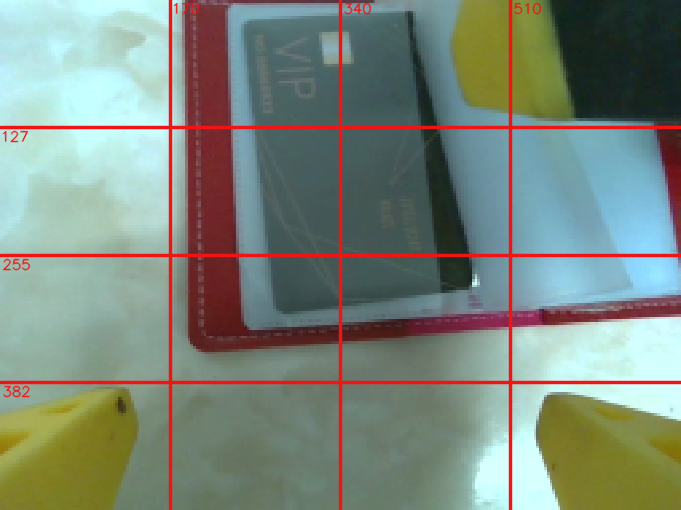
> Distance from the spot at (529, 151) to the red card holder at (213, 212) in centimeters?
Roughly 9.2 cm in a straight line.
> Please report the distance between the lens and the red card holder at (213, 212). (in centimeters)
About 11.3 cm from the camera.
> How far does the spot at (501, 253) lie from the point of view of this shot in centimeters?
Its depth is about 11.6 cm.
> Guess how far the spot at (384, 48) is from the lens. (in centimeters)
That's 12.3 cm.
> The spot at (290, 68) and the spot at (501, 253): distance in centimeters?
Approximately 7.9 cm.
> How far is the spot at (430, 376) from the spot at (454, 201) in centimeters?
approx 5.1 cm
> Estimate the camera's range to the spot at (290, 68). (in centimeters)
About 11.9 cm from the camera.
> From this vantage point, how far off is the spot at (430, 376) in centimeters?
Approximately 12.0 cm.
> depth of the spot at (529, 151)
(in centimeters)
Close to 12.1 cm.
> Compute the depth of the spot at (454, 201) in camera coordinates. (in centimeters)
I'd estimate 11.8 cm.
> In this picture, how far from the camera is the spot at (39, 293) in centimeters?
Maybe 11.2 cm.
